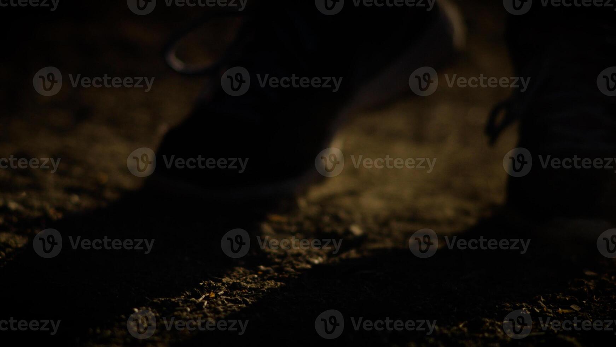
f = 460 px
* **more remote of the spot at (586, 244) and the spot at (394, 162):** The spot at (394, 162)
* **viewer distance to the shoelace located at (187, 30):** 270 mm
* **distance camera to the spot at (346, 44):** 268 mm
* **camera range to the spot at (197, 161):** 244 mm
